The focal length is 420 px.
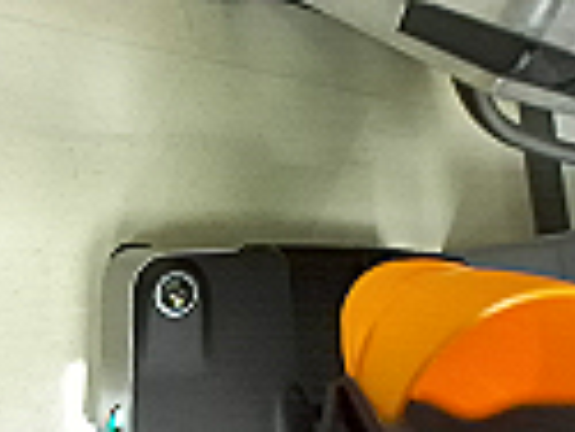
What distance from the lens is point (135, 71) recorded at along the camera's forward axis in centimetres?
84.2

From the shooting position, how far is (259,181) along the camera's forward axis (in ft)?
3.062

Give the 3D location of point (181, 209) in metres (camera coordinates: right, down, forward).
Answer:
(-0.214, -0.014, 0.842)

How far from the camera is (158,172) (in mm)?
833

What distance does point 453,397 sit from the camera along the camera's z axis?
145 mm

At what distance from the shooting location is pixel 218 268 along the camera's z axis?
1.877 ft

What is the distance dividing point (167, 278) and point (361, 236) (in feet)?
2.029

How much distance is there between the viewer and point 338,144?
1.055 metres

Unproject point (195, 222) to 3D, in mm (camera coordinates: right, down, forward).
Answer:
(-188, 14, 851)

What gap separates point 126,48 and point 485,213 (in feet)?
3.582

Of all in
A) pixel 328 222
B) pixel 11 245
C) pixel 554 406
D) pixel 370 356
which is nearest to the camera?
pixel 554 406

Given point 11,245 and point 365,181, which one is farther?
point 365,181

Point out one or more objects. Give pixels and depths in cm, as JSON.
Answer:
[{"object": "orange bowl", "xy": [499, 337], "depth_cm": 14.7}]

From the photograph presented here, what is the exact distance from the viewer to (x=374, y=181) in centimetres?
109.6

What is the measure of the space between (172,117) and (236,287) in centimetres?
44.9

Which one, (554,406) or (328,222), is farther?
(328,222)

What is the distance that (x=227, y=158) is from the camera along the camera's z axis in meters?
0.906

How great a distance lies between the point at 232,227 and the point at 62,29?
50.0 cm
